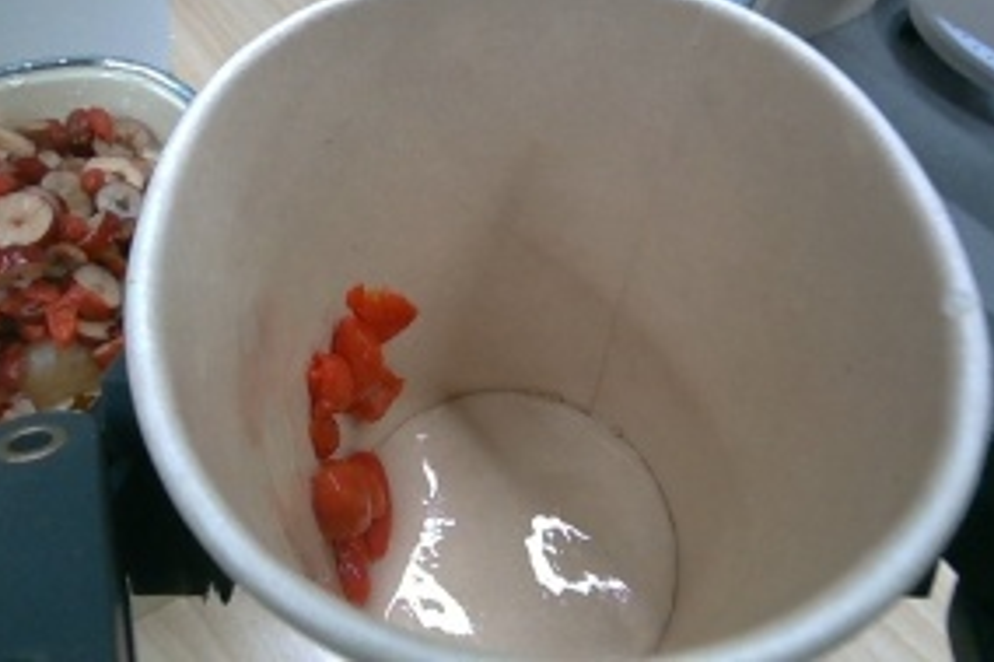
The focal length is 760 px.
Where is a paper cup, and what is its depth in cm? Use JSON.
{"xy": [558, 309], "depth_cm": 16.2}
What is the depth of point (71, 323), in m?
0.19
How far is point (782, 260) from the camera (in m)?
0.10
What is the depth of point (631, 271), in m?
0.14
